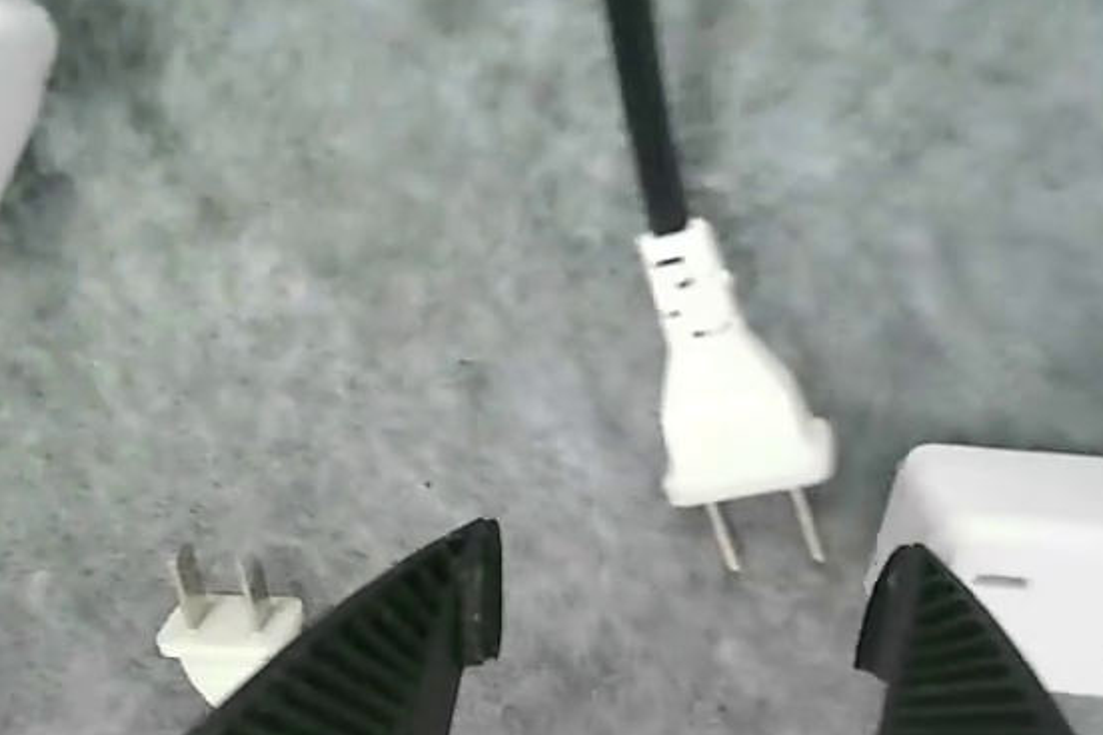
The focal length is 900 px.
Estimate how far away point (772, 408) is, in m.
0.133
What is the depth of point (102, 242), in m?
0.141
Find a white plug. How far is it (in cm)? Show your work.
Location: (222, 636)
Endpoints: (169, 658), (262, 570)
Size in pixels = √((262 - 169)² + (658 - 570)²) = 128 px
Physical size ≈ 2.4 cm
Distance from the camera = focal length × physical size / size in pixels = 900 × 2.4 / 128 = 16.9 cm
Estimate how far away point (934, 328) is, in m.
0.129
